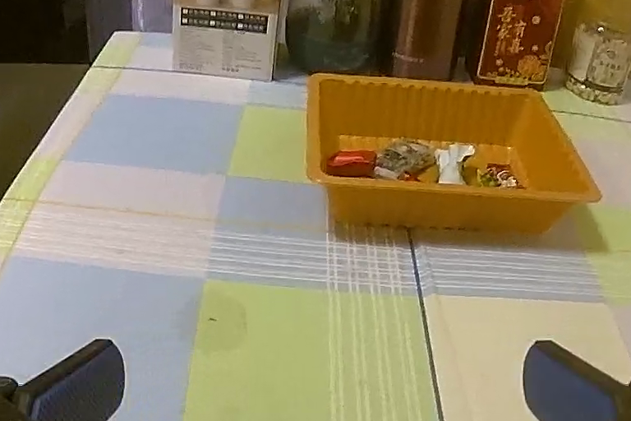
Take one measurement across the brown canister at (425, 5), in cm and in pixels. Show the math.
True size ≈ 10.1 cm
Opposite edges: (387, 0), (462, 11)
Size in the image = √((462 − 387)² + (11 − 0)²) = 76 px
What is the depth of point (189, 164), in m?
0.620
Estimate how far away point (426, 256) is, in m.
0.548
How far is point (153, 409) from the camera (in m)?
0.387
